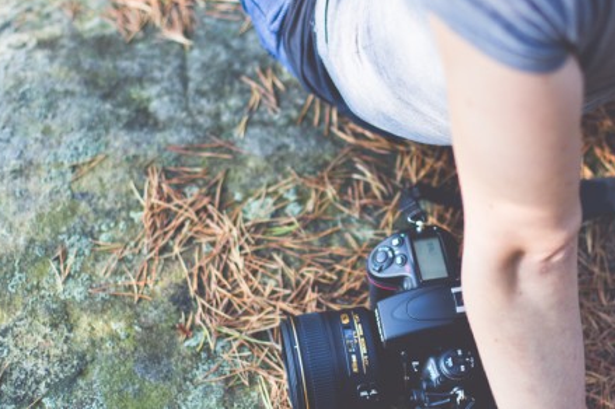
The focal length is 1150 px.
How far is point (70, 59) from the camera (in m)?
1.106
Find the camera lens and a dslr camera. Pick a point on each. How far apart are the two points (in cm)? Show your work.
Camera lens: pixel (332, 360), depth ≈ 90.3 cm
Dslr camera: pixel (392, 336), depth ≈ 88.7 cm
Offset across the image ≈ 5.2 cm
Depth offset = 90.3 - 88.7 = 1.6 cm
Total distance = sqrt(offset across the image^2 + depth offset^2) = sqrt(5.2^2 + 1.6^2) = 5.4 cm
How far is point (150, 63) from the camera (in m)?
1.114
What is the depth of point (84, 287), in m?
0.995
